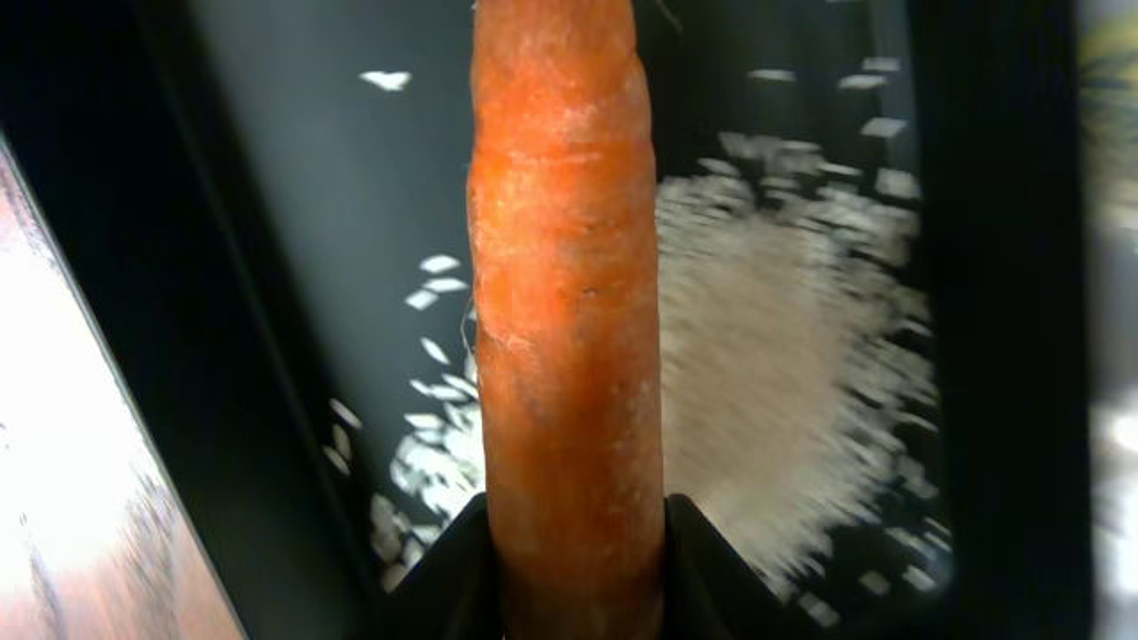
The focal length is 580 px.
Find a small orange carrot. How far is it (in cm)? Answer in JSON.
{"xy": [566, 267], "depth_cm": 6.9}
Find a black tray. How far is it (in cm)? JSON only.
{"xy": [287, 214], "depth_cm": 12.2}
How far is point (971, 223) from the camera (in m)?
0.149
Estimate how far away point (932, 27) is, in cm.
14.4
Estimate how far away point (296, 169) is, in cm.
12.0
